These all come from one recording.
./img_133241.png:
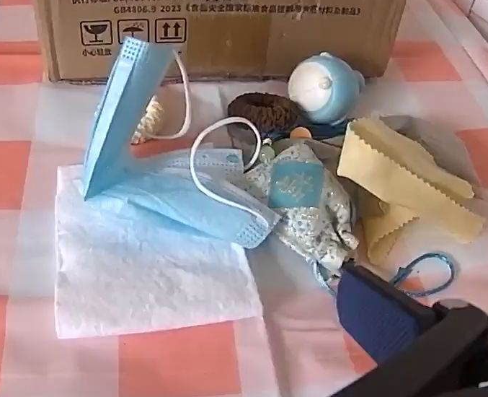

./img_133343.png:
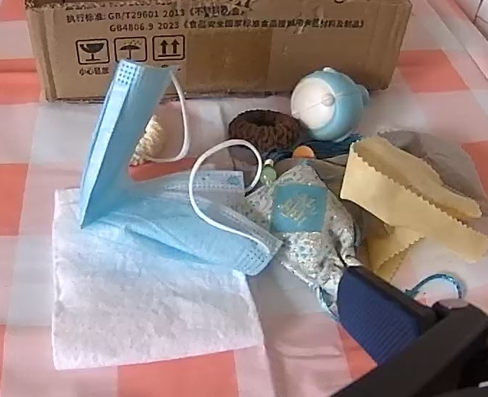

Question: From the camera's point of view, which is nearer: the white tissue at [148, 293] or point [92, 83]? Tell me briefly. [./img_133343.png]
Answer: Closer: the white tissue at [148, 293]

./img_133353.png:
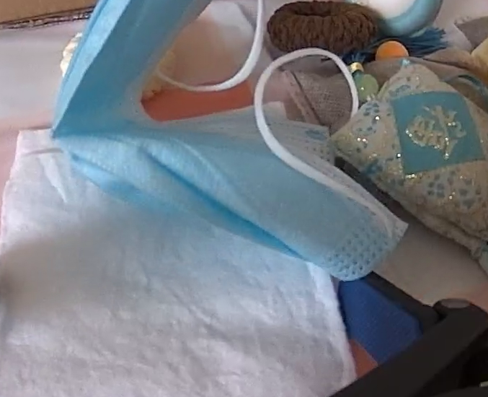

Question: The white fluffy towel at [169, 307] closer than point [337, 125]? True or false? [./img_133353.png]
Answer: True

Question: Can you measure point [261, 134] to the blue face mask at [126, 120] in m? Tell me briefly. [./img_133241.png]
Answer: About 0.091 m apart.

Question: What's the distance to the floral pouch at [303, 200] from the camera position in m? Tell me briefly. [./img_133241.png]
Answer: Roughly 0.274 m from the viewpoint.

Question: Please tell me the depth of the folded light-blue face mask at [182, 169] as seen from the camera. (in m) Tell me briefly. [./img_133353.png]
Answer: Around 0.132 m.

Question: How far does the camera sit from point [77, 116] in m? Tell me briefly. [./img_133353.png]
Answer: Roughly 0.128 m from the viewpoint.

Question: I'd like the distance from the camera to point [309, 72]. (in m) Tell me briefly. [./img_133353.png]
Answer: Point [309, 72] sits about 0.204 m away.

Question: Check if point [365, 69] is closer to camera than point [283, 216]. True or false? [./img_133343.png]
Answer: False

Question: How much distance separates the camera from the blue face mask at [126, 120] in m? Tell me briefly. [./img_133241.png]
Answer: The depth is 0.259 m.

